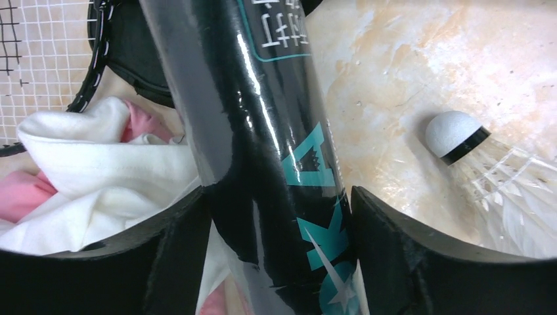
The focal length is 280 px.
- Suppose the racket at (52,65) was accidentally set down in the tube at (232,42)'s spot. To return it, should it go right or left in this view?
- left
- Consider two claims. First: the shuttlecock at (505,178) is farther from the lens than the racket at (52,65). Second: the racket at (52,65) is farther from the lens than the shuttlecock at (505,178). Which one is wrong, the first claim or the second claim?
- the first claim
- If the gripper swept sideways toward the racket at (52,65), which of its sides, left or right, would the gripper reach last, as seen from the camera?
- left
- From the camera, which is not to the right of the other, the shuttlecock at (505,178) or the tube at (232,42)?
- the tube
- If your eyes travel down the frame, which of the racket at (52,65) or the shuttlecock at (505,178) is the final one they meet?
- the shuttlecock
